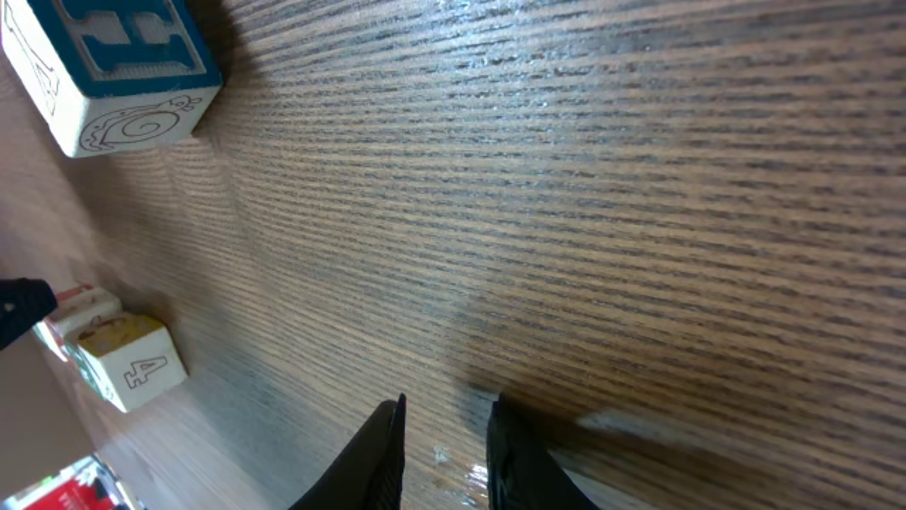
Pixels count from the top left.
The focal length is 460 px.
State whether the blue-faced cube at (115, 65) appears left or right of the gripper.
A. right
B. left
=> B. left
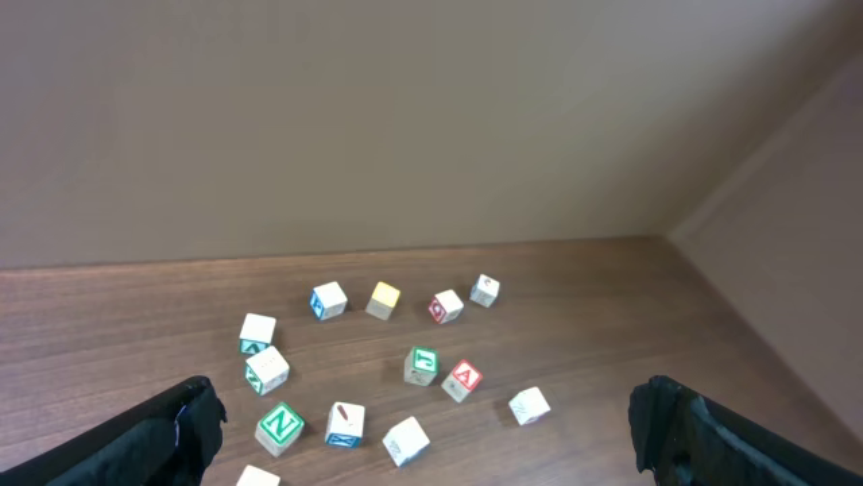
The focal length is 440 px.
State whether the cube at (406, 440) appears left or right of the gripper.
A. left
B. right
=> A. left
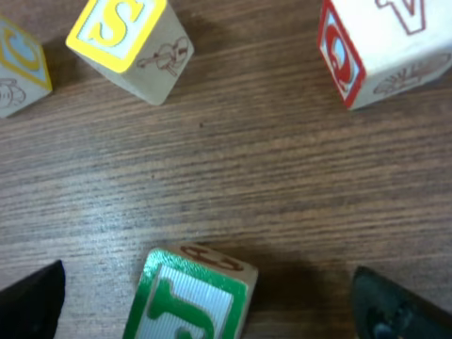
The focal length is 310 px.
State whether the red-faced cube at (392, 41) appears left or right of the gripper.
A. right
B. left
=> A. right
